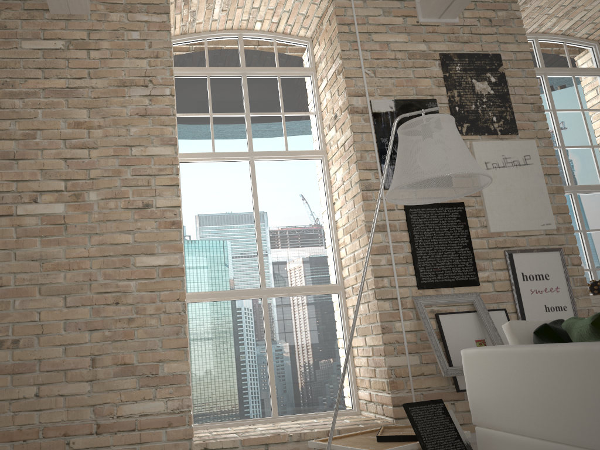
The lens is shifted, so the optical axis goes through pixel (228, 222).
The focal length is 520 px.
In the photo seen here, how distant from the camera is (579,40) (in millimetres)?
5649

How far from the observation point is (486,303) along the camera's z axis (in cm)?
405

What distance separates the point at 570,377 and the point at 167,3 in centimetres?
384

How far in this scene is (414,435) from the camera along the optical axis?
3.05 m

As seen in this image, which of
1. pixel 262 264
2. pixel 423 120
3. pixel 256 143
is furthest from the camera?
pixel 256 143

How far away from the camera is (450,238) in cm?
412

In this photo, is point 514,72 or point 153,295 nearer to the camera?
point 153,295

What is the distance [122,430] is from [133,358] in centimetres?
47

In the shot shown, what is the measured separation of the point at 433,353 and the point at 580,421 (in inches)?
73.6

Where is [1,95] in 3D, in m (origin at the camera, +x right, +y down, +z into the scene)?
(-1.72, -0.96, 3.97)

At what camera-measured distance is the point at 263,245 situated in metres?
4.66

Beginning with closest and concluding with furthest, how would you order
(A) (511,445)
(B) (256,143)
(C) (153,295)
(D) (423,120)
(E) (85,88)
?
(D) (423,120) → (A) (511,445) → (C) (153,295) → (E) (85,88) → (B) (256,143)

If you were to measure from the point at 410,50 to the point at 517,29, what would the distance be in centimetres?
109

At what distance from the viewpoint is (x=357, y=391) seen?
4388 mm

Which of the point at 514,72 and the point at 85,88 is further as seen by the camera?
the point at 514,72

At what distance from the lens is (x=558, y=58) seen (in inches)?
221

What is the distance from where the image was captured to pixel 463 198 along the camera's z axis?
14.0ft

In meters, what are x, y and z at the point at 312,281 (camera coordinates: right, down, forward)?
(0.75, 0.52, 4.63)

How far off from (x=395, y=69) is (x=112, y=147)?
249 centimetres

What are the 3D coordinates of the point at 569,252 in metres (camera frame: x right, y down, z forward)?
(2.78, 0.24, 4.25)

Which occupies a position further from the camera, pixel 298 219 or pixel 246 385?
pixel 298 219

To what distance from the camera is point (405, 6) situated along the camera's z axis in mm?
4666

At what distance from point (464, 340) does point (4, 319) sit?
331 centimetres
